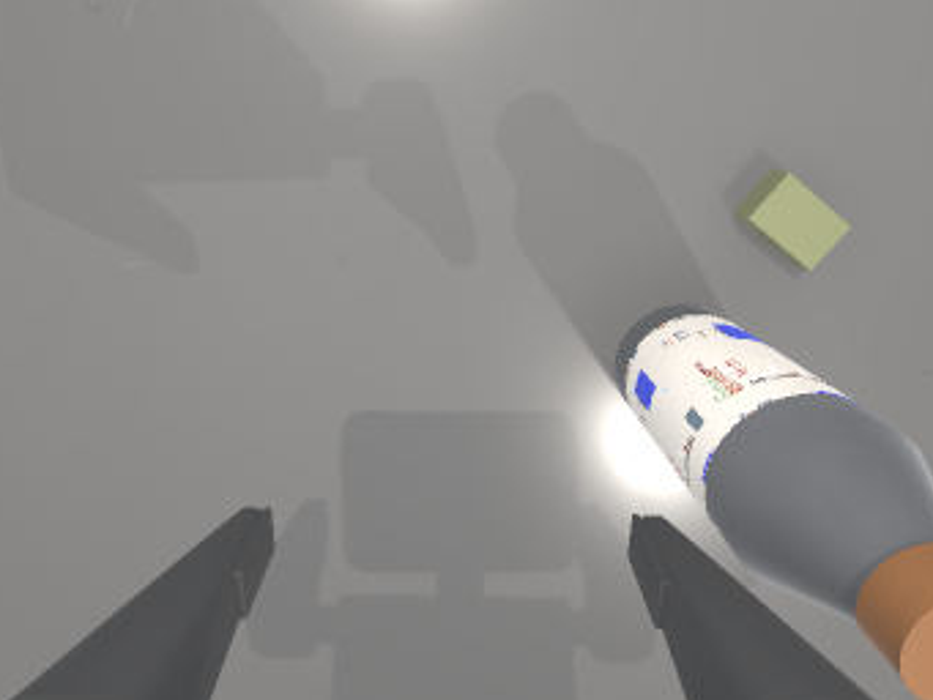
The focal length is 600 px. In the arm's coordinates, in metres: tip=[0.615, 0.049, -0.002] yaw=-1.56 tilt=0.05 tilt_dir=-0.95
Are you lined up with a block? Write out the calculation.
Block: at (792, 220)
Where the gripper would land: (442, 387)
Error right in the picture ≈ 0.134 m
Error up in the picture ≈ 0.076 m
Picture right, in the arm's axes = (cos(yaw), sin(yaw)) = (cos(-1.56), sin(-1.56)) = (0.011, -1.000)
Picture up, in the arm's axes = (-sin(yaw), cos(yaw)) = (1.000, 0.011)
Move = error right × picture right + error up × picture up = 0.134 × (0.011, -1.000) + 0.076 × (1.000, 0.011) = (0.077, -0.133) m
Target = tip + move = (0.615, 0.049) + (0.077, -0.133) = (0.692, -0.084) m
Length of the move = √(0.077² + (-0.133)²) = 0.154 m
Lined up (within 0.02 m)? 0.154 ≥ 0.02, so no
